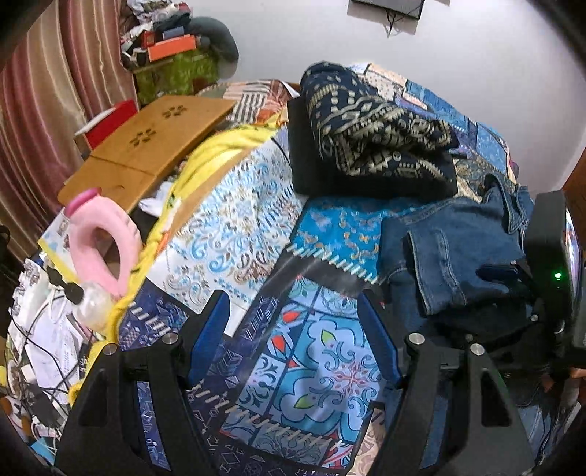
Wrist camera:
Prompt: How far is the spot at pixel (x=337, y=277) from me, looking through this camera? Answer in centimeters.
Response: 25.3 cm

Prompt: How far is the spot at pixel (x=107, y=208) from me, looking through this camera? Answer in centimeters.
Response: 27.3 cm

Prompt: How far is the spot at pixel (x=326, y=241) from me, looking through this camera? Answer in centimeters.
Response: 27.5 cm

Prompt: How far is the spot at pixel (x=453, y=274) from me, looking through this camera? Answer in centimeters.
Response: 20.0 cm

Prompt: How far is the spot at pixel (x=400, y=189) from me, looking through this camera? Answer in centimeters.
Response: 28.5 cm

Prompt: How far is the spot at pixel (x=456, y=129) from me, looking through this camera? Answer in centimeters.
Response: 50.0 cm

